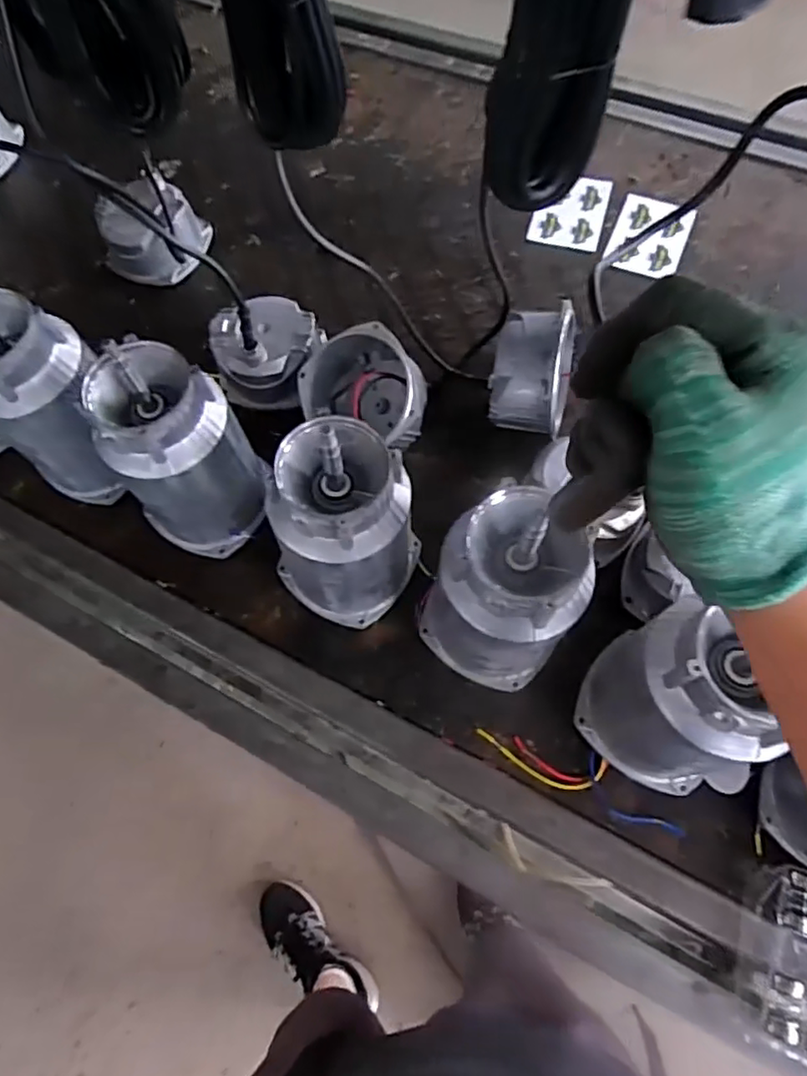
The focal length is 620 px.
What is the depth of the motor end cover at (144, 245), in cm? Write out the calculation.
Edges: (97, 228), (213, 228)
Physical size ≈ 15.7 cm
Size in the image = 213 - 97 = 116 px
Depth = focal length * physical size / size in the image = 620 * 15.7 / 116 = 83.9 cm
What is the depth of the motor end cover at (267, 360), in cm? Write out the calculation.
Edges: (208, 338), (326, 338)
Physical size ≈ 14.1 cm
Size in the image = 326 - 208 = 118 px
Depth = focal length * physical size / size in the image = 620 * 14.1 / 118 = 74.1 cm
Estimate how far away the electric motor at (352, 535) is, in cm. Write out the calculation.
Edges: (343, 417), (343, 626)
Physical size ≈ 19.2 cm
Size in the image = 626 - 417 = 209 px
Depth = focal length * physical size / size in the image = 620 * 19.2 / 209 = 57.0 cm
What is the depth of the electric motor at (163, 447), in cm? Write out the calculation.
Edges: (106, 344), (248, 540)
Physical size ≈ 23.4 cm
Size in the image = sqrt((248 - 106)^2 + (540 - 344)^2) = 242 px
Depth = focal length * physical size / size in the image = 620 * 23.4 / 242 = 60.0 cm
